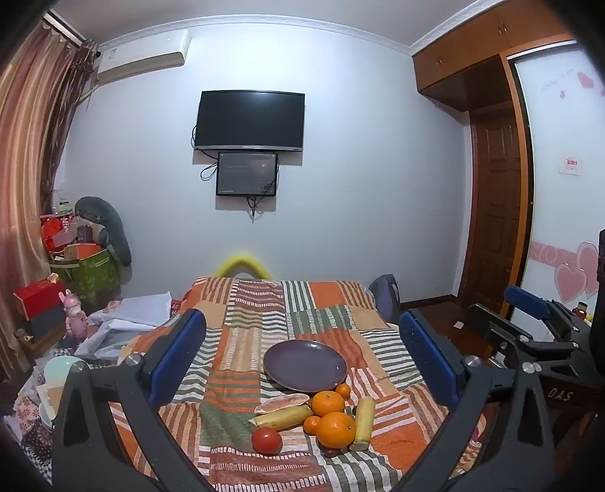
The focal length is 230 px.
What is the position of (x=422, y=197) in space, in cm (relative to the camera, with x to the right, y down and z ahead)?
(102.7, -39.8, 179.8)

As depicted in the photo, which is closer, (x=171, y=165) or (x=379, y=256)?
(x=171, y=165)

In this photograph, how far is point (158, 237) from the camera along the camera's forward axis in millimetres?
1423

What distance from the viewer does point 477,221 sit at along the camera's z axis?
1.771 m

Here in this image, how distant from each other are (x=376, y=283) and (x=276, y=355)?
52.41 inches

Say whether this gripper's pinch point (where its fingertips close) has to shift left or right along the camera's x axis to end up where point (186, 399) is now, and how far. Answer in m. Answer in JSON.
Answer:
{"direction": "left", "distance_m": 0.227}

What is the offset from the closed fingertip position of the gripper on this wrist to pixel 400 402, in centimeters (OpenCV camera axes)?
(19.7, 28.8, 23.3)

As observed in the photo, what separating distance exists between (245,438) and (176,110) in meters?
1.816

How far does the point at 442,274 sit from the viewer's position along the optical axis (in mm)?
2019

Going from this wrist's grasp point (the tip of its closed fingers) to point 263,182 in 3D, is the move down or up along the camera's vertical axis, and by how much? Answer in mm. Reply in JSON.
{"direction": "up", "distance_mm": 430}

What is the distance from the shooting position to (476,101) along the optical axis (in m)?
1.396

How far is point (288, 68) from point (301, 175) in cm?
86.6

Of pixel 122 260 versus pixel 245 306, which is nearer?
pixel 245 306

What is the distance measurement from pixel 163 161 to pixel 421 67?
2287mm

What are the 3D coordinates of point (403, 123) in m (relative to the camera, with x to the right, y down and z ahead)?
(0.834, -1.010, 1.640)

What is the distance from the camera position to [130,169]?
4.205 ft

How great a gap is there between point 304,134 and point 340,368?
147.7 cm

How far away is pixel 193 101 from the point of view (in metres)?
1.297

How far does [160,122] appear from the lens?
1270 millimetres

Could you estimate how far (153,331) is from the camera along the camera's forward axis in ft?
1.679

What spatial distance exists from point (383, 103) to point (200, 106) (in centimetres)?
140.3

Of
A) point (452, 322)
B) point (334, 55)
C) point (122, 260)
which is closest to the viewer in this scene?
point (122, 260)

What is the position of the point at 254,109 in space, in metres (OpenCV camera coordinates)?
(-0.330, -0.890, 1.342)

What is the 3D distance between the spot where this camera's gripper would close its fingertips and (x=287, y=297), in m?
0.739

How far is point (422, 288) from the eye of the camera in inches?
78.42

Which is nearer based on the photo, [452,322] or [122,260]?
[122,260]

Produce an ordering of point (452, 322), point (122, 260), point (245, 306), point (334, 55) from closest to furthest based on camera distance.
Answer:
point (245, 306), point (122, 260), point (334, 55), point (452, 322)
